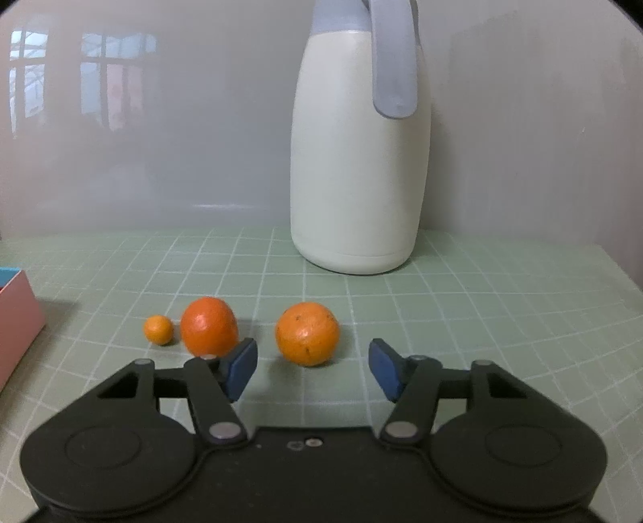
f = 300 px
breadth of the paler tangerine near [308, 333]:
37 mm.
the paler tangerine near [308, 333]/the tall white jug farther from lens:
The tall white jug.
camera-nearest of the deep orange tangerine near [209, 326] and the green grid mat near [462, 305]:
The deep orange tangerine.
